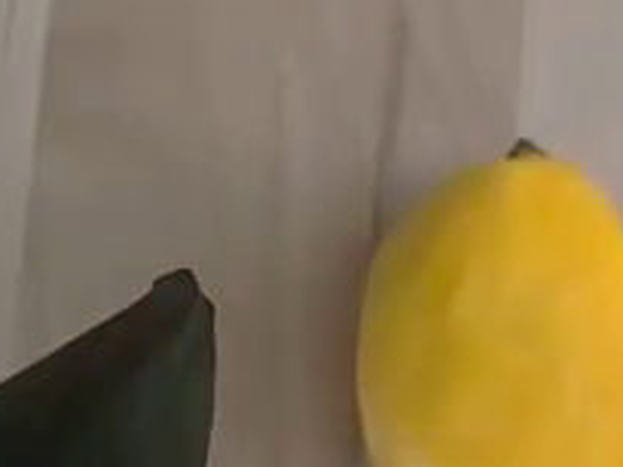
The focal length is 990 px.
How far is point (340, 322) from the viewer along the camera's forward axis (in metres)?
0.189

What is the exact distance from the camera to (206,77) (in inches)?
7.55

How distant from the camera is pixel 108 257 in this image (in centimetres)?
19.4

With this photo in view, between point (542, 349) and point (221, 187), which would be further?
point (221, 187)

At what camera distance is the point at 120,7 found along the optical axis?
0.193m

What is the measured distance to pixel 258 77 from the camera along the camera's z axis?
0.626 feet

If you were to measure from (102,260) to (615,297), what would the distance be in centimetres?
9.7

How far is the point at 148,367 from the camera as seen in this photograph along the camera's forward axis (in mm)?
85

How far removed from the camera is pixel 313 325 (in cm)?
19.0

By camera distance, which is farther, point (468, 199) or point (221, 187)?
point (221, 187)

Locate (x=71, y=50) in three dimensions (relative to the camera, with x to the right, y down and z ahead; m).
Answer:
(-0.046, -0.036, 0.194)

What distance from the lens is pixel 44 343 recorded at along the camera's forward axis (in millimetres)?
195

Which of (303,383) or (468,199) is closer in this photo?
(468,199)

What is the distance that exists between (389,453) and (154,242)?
0.067m

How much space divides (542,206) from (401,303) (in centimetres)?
2.6

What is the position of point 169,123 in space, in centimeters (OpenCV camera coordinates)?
(-2.7, -2.1, 19.2)

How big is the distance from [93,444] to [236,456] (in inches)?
4.70
